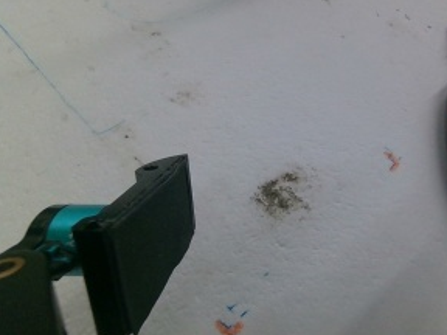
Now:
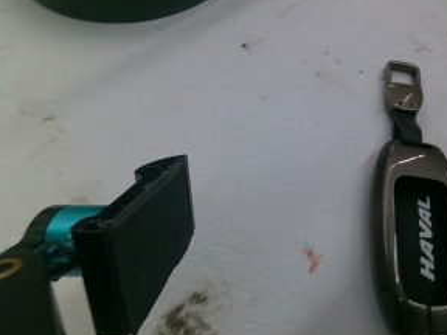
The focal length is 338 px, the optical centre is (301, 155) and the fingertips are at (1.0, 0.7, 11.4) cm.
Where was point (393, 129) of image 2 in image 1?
out of view
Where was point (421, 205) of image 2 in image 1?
out of view
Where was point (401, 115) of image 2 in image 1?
out of view
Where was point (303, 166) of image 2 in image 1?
[381, 90]
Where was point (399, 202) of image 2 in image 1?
out of view
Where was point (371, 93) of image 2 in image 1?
[440, 43]
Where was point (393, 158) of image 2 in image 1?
out of view
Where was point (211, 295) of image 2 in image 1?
[302, 176]
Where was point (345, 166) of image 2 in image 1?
[419, 94]
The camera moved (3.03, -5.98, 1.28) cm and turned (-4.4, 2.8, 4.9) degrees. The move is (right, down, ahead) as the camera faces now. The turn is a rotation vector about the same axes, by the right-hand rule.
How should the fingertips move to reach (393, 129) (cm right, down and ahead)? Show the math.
Match in image 1: out of view, so can't triangulate
Depth: about 18.2 cm
Right of the camera = (x - centre x) * depth / focal length = (393 - 301) * 18.2 / 338 = 5.0 cm
Down from the camera = (y - centre y) * depth / focal length = (129 - 155) * 18.2 / 338 = -1.4 cm
From the fingertips = (right, down, depth) - fingertips = (5.0, -1.4, 18.2) - (1.0, 0.7, 11.4) = (4.0, -2.1, 6.8) cm
Between the fingers? no
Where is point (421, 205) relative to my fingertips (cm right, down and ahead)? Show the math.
Match in image 1: out of view, so can't triangulate
Depth: about 15.3 cm
Right of the camera = (x - centre x) * depth / focal length = (421 - 301) * 15.3 / 338 = 5.4 cm
Down from the camera = (y - centre y) * depth / focal length = (205 - 155) * 15.3 / 338 = 2.3 cm
From the fingertips = (right, down, depth) - fingertips = (5.4, 2.3, 15.3) - (1.0, 0.7, 11.4) = (4.4, 1.6, 3.9) cm
Between the fingers? no
